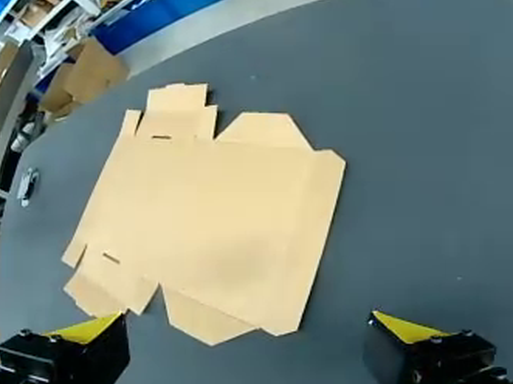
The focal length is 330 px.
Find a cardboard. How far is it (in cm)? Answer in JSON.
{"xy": [220, 220], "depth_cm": 36.8}
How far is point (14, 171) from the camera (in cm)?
221.5
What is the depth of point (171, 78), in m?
0.522
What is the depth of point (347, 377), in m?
0.249
